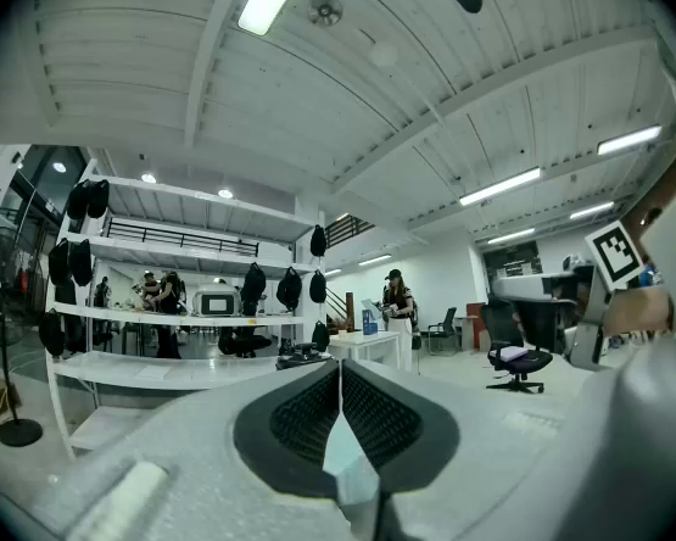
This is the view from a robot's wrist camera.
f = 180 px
Operator: Estimate depth: point (451,150). In meters, please.
Robot: 1.92 meters.
Operator: please estimate depth for point (459,294)
In meters, please.
Robot: 3.93 meters.
Operator: depth from camera for point (453,222)
In meters, please.
Robot: 3.86 meters.
Operator: Next: point (482,332) or point (391,234), which is closer to the camera?
Robot: Point (482,332).
